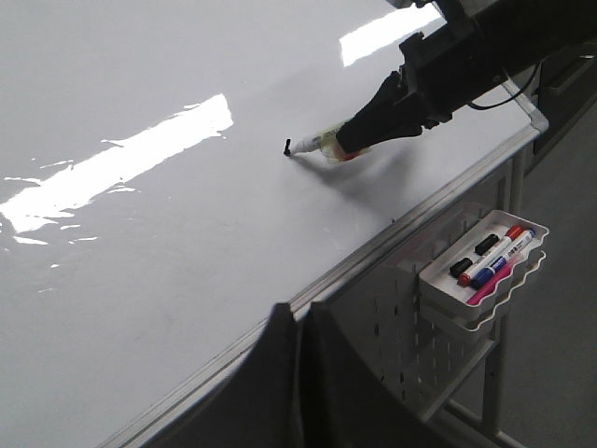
- Does point (457, 274) appear closer to the camera than point (33, 277) in this picture?
- no
- Does point (48, 263) appear closer to the camera than point (576, 263) in this picture?
- yes
- Does point (147, 245) appear closer to the camera than point (304, 344) in this picture?
- no
- How far into the scene is point (35, 17), counting from the camera?
- 40 cm, roughly.
- Taking depth into account, what's the distance between point (576, 263) and point (147, 245)?
- Best guess: 163 cm.
- Kindly provide the distance between point (457, 274) and point (35, 17).
- Around 55 cm, point to point.
- How far is point (304, 344) from point (48, 263)?
- I'd say 30 cm.
